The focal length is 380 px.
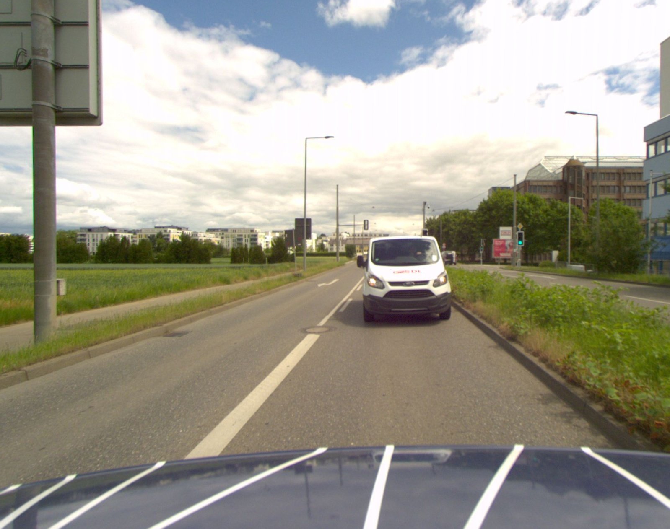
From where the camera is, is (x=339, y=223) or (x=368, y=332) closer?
(x=368, y=332)

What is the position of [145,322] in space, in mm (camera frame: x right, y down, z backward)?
(-3866, 1213, -8749)

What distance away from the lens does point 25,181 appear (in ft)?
24.3

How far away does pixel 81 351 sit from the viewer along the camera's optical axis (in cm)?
681

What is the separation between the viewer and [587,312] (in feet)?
19.9

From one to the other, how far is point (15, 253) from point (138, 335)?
82.8 m

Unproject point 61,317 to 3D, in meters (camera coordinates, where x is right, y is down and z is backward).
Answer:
(-10.00, 1.95, -16.05)

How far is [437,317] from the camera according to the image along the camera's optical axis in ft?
28.8

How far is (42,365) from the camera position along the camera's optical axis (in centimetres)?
612

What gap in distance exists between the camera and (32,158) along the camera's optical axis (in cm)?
745

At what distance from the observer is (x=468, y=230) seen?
243ft

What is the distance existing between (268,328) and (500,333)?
5.24 meters

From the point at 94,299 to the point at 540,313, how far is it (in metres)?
18.1

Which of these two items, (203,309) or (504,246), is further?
(504,246)

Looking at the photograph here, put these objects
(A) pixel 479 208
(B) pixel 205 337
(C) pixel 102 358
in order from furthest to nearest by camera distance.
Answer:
(A) pixel 479 208 > (B) pixel 205 337 > (C) pixel 102 358

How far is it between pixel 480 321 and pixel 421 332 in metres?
1.25

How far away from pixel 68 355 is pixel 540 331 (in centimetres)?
746

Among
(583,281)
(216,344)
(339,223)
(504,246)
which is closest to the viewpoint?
(216,344)

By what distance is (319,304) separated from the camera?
42.6 ft

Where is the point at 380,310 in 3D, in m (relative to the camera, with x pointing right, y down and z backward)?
(0.99, 0.95, -7.76)

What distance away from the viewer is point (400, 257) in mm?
10928

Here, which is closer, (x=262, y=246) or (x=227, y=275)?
(x=227, y=275)

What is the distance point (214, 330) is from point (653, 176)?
129ft
